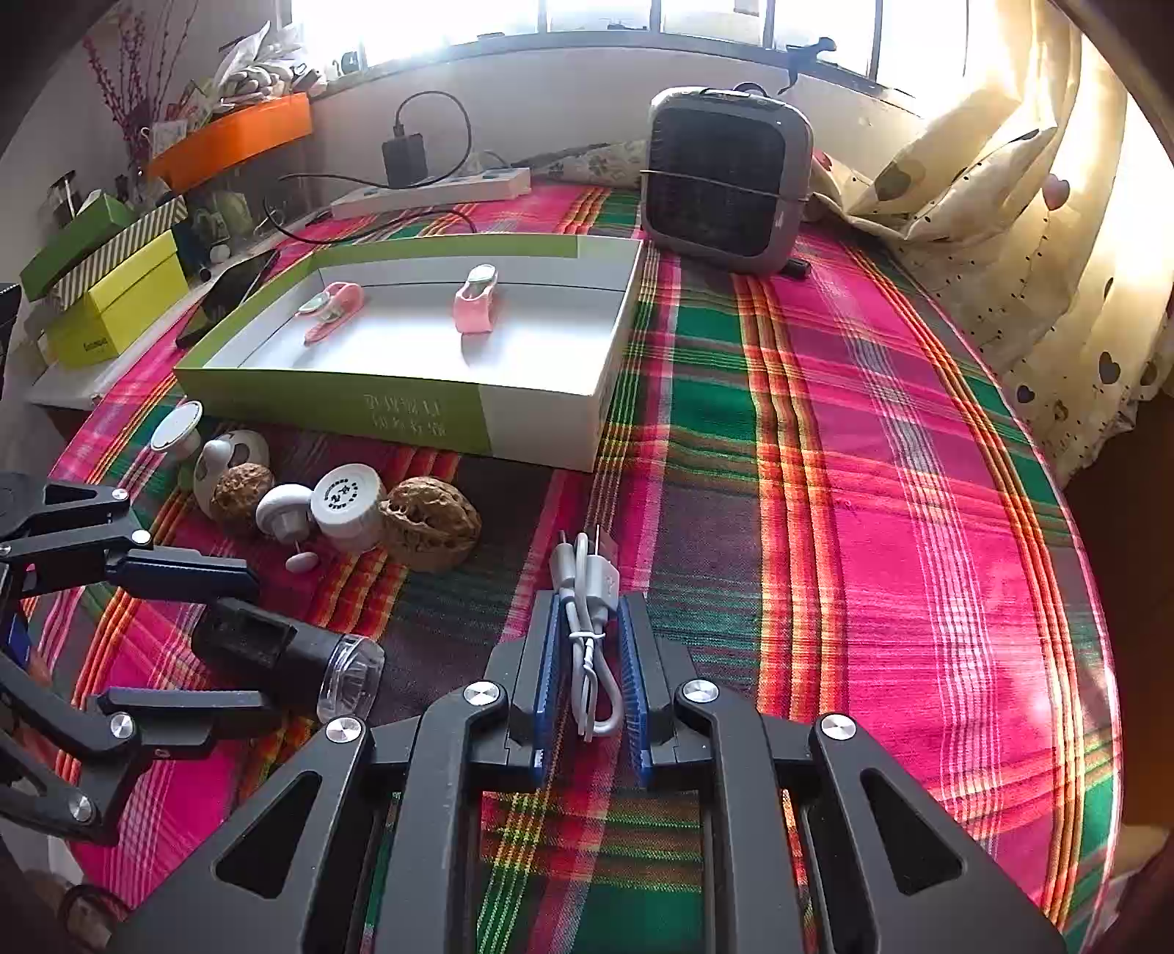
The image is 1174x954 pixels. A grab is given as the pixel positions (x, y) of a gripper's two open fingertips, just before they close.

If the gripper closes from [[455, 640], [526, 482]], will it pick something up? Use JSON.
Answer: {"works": false, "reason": "slips"}

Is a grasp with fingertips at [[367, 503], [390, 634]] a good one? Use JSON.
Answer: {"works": false, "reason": "slips"}

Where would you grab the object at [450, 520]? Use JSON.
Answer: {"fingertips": [[393, 620], [464, 471]]}

